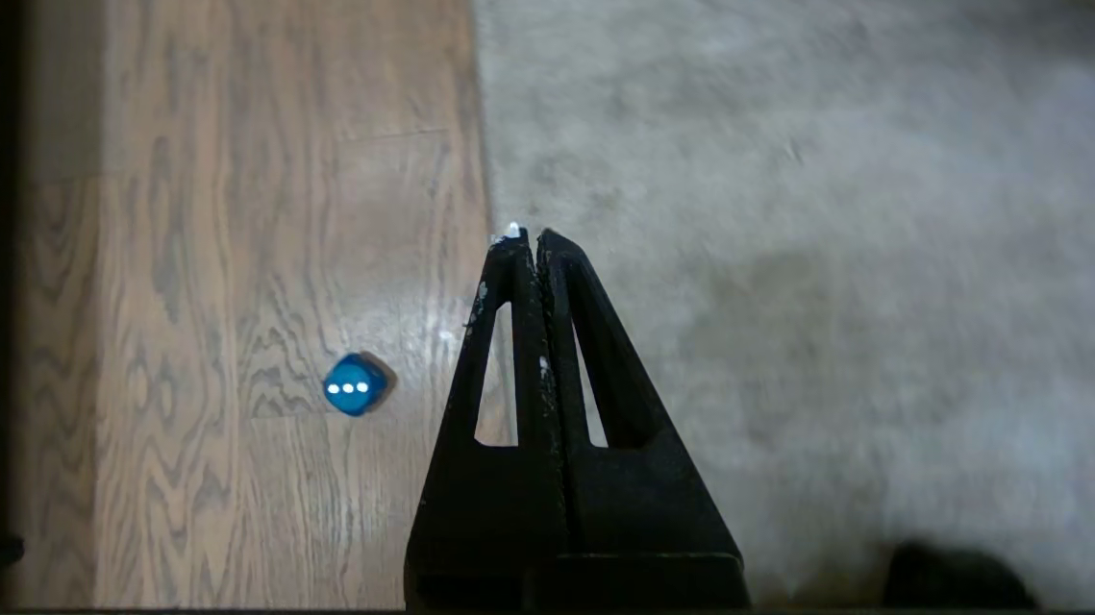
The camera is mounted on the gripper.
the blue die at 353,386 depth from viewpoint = 61 centimeters
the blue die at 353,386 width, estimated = 5 centimeters
